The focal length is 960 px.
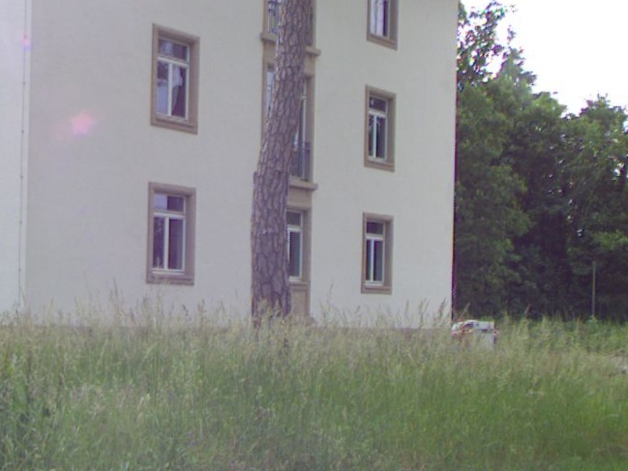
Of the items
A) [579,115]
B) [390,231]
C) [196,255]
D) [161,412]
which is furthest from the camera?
[579,115]

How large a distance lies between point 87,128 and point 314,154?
25.6 ft

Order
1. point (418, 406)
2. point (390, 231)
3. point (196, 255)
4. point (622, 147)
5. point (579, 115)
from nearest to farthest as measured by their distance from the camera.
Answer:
1. point (418, 406)
2. point (196, 255)
3. point (390, 231)
4. point (622, 147)
5. point (579, 115)

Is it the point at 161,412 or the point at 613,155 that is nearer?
the point at 161,412

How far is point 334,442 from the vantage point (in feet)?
20.8

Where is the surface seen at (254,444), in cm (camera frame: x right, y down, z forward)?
(-38, 126, 604)

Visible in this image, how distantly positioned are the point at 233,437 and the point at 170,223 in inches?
795

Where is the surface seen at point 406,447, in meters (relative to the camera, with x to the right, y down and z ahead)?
(0.62, 1.42, 6.88)

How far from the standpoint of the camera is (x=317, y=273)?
26654 mm

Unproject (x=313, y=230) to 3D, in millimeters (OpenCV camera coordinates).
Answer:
(-107, -103, 26495)

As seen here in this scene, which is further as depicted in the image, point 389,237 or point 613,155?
point 613,155

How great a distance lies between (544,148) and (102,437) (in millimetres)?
72477

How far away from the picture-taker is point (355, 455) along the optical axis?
6418 mm

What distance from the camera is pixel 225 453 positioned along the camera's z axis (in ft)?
21.0

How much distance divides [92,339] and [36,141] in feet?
39.8

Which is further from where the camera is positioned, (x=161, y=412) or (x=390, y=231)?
(x=390, y=231)

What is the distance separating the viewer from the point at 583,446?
329 inches

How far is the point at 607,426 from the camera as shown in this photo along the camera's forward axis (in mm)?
9138

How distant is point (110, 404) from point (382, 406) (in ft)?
7.70

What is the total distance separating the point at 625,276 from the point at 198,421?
7026 centimetres

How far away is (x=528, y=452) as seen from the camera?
789cm

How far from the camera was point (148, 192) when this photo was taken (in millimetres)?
21747

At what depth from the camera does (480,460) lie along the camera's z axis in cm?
712
